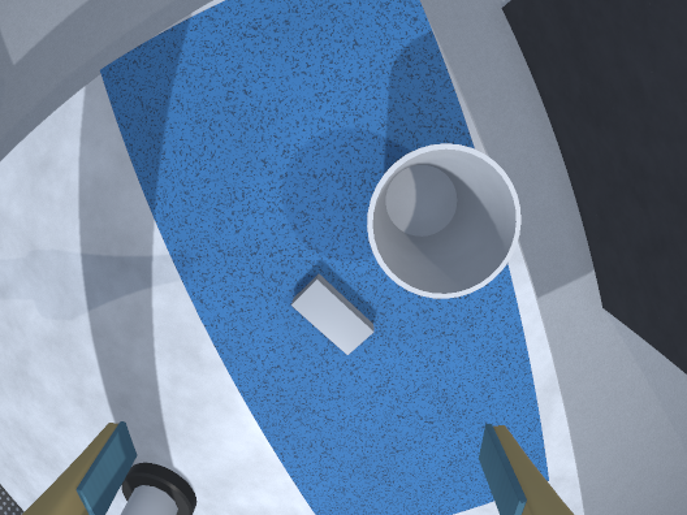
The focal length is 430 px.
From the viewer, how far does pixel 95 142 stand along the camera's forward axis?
12.37 inches

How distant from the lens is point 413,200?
1.039ft

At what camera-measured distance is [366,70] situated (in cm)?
29.6

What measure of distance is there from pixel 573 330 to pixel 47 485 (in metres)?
1.18

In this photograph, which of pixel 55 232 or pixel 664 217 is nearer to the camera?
pixel 55 232

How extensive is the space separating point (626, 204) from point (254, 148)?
715 mm

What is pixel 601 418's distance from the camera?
108.2cm

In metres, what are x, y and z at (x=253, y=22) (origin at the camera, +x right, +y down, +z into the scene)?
(-0.070, -0.180, 0.288)

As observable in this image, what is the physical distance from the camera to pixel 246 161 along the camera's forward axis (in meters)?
0.32

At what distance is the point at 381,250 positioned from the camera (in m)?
0.24

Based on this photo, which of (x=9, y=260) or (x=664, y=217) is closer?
(x=9, y=260)

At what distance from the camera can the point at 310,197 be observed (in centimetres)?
32.2

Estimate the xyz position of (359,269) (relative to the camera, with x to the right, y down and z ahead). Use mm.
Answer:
(13, 10, 336)

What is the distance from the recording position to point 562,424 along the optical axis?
1.225 ft

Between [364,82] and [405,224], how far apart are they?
11.2 cm

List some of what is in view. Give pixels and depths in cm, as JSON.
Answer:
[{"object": "block", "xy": [333, 315], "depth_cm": 33.0}, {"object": "cup", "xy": [444, 221], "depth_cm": 32.0}]

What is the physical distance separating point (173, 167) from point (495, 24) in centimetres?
82.7
